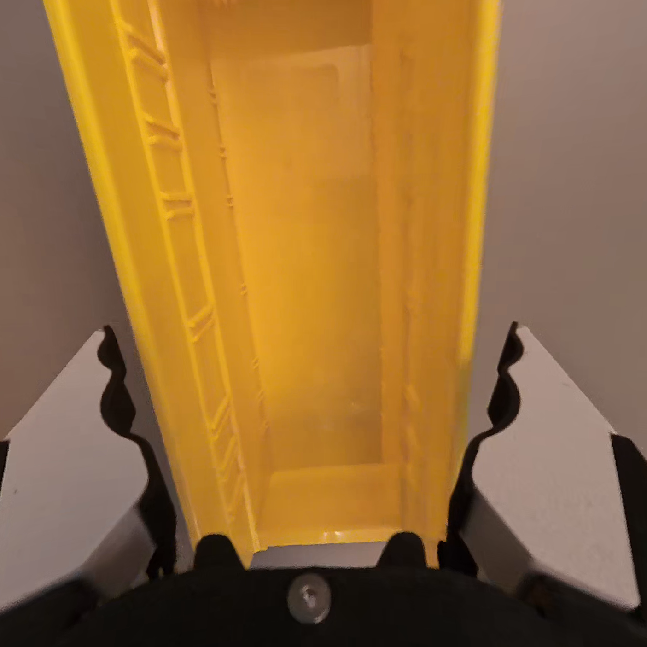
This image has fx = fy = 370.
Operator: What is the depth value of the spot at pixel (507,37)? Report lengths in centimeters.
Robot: 18.1
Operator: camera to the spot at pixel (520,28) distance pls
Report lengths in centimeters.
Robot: 18.0
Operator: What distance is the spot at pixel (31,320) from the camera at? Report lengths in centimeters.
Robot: 21.8
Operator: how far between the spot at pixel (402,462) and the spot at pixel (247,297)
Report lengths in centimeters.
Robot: 12.6
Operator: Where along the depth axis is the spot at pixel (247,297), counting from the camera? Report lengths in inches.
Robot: 8.4
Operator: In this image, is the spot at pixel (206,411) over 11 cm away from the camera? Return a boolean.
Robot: True
